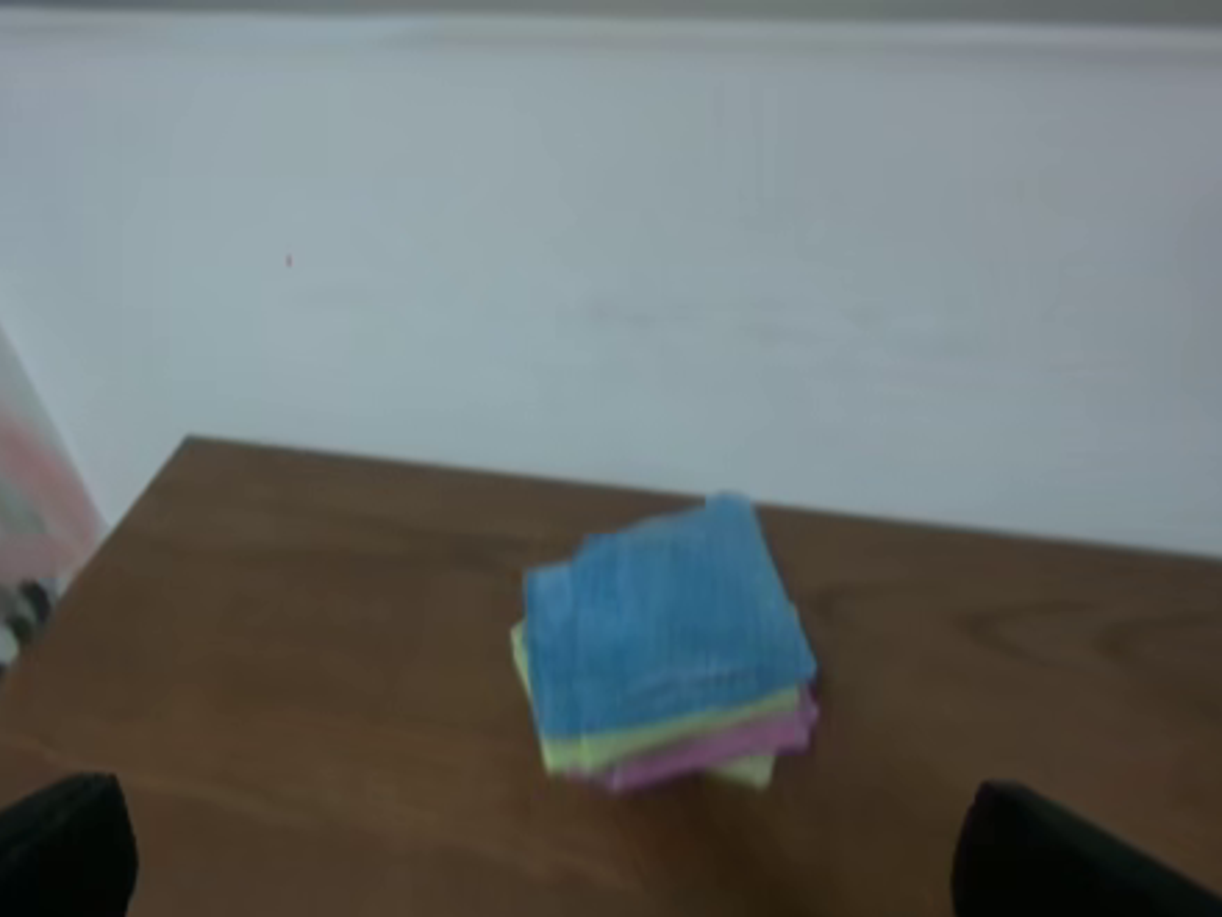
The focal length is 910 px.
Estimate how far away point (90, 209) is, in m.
0.798
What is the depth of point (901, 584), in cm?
70.8
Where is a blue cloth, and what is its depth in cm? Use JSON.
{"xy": [667, 637], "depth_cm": 53.3}
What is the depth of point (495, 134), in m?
0.662
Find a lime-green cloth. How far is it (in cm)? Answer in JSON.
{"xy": [579, 754], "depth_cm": 54.3}
